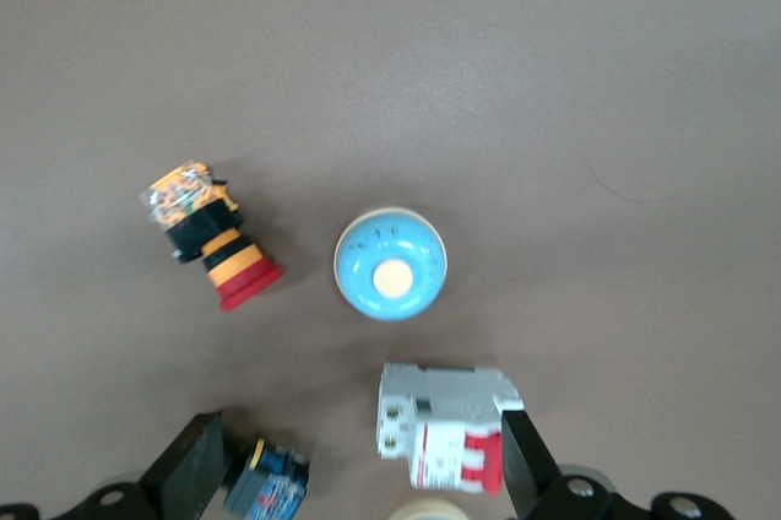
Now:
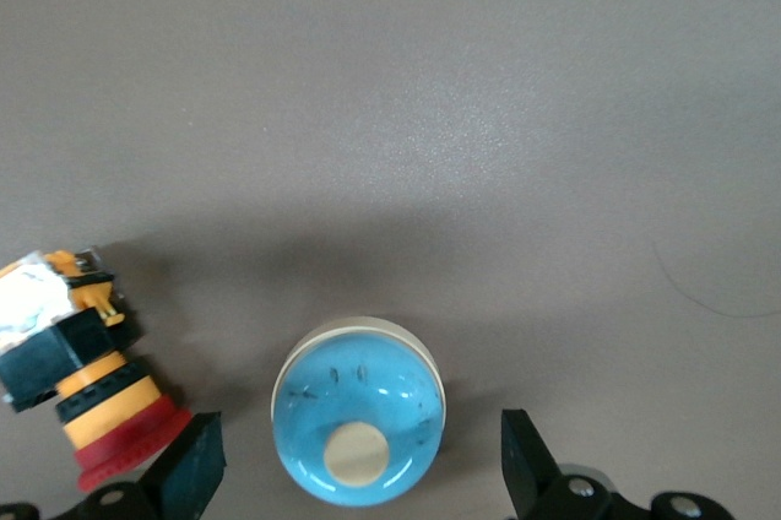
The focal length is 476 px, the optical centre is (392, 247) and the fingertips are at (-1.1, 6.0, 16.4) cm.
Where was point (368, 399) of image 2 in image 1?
[399, 246]
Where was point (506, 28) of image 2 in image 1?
[483, 7]
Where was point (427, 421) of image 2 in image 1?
[435, 261]
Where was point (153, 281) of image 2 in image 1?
[252, 184]
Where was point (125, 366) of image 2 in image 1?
[240, 237]
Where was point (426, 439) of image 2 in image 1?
[435, 272]
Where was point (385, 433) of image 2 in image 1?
[410, 266]
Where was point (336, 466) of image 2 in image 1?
[381, 284]
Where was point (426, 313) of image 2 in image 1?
[432, 202]
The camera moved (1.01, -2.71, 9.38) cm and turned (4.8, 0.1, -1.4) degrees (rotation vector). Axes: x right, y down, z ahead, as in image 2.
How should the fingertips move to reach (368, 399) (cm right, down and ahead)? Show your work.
Same point in image 1: (399, 246)
Lens distortion: small
Without the rotation = (399, 246) rotated by (-4.8, -0.1, 1.4) degrees = (398, 286)
Parallax in y = 286 - 399 = -113 px
Pixels from centre = 286 - 247 = 39 px
Depth = (focal length * move down - pixels from centre * move ahead) / parallax = (476 * (-2.71) - 39 * 9.38) / (-113) = (-1289.96 - 365.82) / (-113) = -1655.78 / (-113) = 14.7 cm
Right of the camera = (x - centre x) * depth / focal length = (368 - 392) * 14.7 / 476 = -0.7 cm
Down from the camera = (y - centre y) * depth / focal length = (399 - 247) * 14.7 / 476 = 4.7 cm
From the fingertips = (right, down, depth) - fingertips = (-0.7, 4.7, 14.7) - (-1.1, 6.0, 16.4) = (0.4, -1.3, -1.7) cm
Between the fingers? maybe
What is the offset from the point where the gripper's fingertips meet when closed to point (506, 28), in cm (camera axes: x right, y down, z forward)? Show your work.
Same point in image 1: (483, 7)
Lens distortion: small
Without the rotation = (483, 7) rotated by (-4.8, -0.1, 1.4) degrees = (484, 57)
Parallax in y = 57 - 28 = 29 px
Pixels from centre = 57 - 247 = -190 px
Depth = (focal length * move down - pixels from centre * move ahead) / parallax = (476 * (-2.71) - (-190) * 9.38) / 29 = (-1289.96 - (-1782.2)) / 29 = 492.24 / 29 = 17.0 cm
Right of the camera = (x - centre x) * depth / focal length = (506 - 392) * 17.0 / 476 = 4.1 cm
Down from the camera = (y - centre y) * depth / focal length = (28 - 247) * 17.0 / 476 = -7.8 cm
From the fingertips = (right, down, depth) - fingertips = (4.1, -7.8, 17.0) - (-1.1, 6.0, 16.4) = (5.2, -13.8, 0.6) cm
Between the fingers? no
